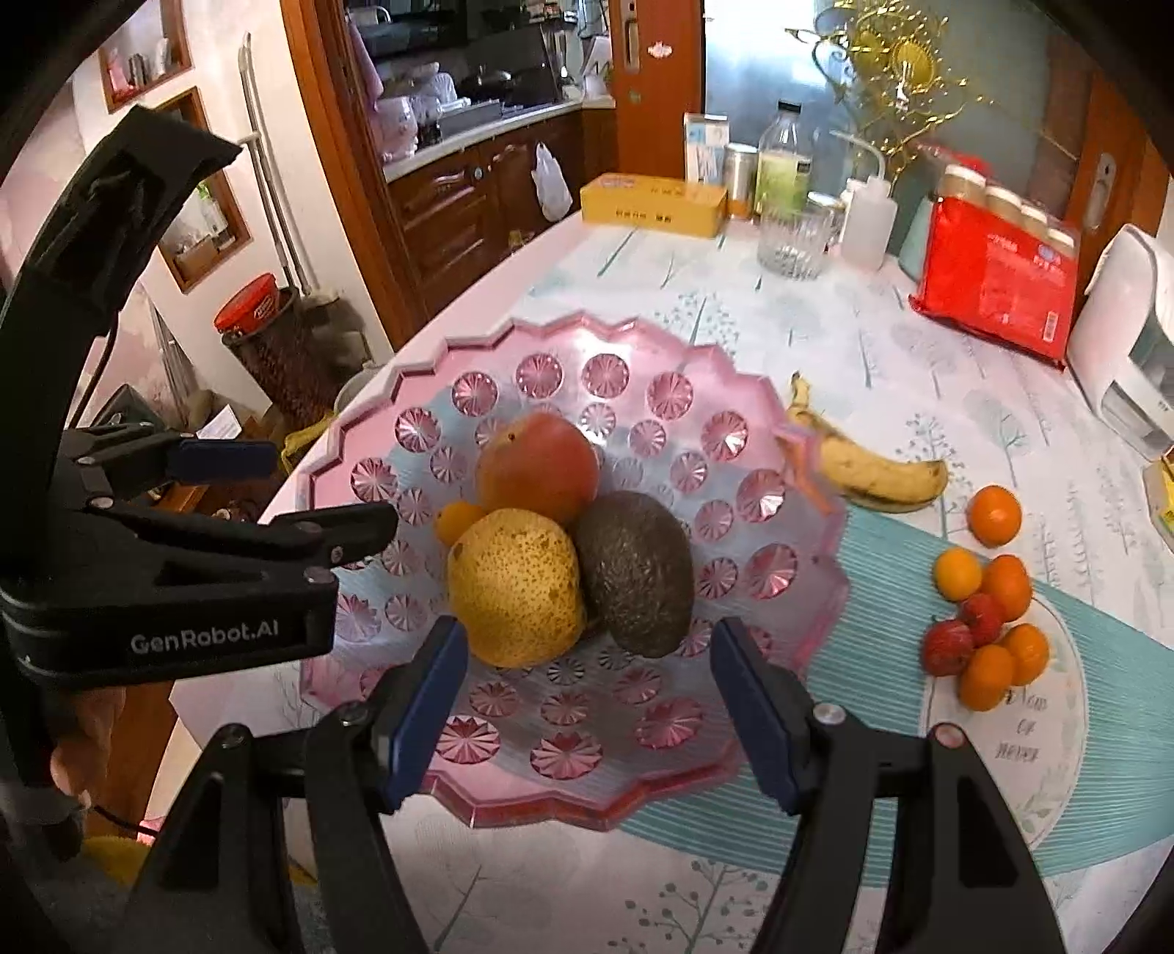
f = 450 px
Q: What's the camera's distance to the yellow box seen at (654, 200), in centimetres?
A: 46.7 cm
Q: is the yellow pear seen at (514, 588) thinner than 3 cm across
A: no
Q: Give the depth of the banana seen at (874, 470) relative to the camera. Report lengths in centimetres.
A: 24.3 cm
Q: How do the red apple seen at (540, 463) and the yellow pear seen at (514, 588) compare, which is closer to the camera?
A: the yellow pear
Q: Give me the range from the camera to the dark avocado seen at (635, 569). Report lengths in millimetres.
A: 192 mm
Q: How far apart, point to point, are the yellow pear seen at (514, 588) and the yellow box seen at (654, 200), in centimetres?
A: 52.1 cm
